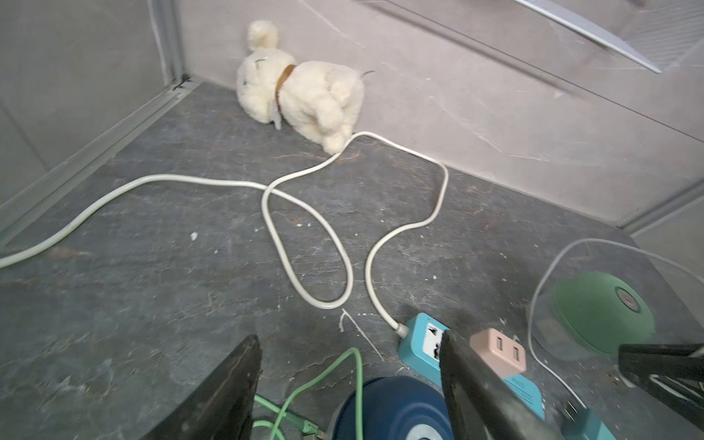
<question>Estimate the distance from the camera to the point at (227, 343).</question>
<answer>24.4 centimeters from the camera.</answer>
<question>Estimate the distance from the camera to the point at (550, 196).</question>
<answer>That's 65.0 centimeters.</answer>
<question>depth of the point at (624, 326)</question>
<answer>The camera is 28.0 centimeters from the point at (624, 326).</answer>
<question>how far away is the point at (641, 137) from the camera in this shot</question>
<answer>Around 52.8 centimeters.</answer>
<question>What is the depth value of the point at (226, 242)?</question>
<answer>About 30.7 centimeters from the camera.</answer>
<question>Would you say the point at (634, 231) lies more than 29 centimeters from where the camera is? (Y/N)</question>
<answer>Y</answer>
